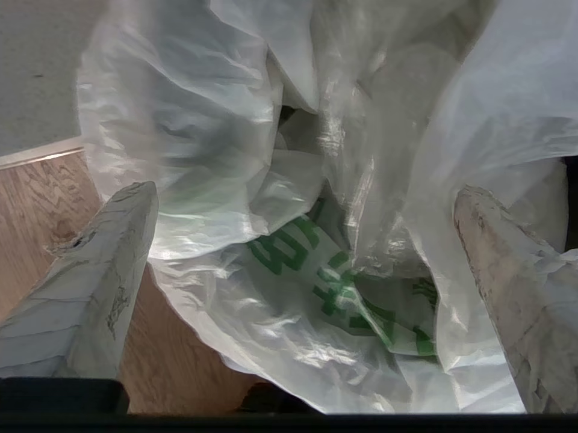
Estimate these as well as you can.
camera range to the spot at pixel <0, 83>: 28.5 centimeters
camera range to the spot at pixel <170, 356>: 64.6 centimeters
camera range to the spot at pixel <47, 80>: 31.7 centimeters
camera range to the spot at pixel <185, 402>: 67.9 centimeters
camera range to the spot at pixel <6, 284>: 68.8 centimeters
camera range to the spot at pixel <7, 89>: 28.9 centimeters
